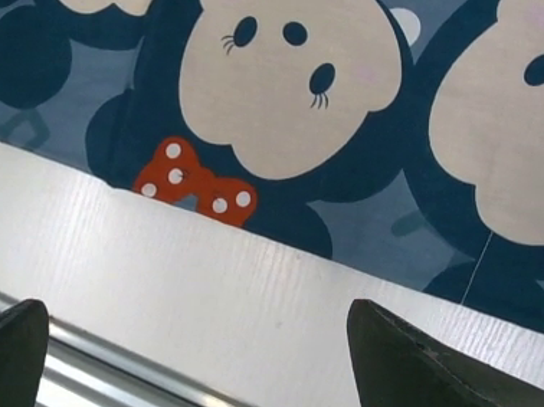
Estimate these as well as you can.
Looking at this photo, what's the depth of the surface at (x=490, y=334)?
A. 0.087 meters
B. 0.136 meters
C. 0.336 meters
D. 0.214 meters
C
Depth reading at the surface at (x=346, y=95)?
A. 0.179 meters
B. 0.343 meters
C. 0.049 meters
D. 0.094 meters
B
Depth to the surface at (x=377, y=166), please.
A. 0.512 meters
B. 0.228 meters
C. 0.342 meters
C
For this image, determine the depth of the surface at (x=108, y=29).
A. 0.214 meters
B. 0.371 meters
B
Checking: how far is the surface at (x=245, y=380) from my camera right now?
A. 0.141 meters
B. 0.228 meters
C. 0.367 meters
C
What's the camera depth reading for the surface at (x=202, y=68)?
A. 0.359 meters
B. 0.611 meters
A
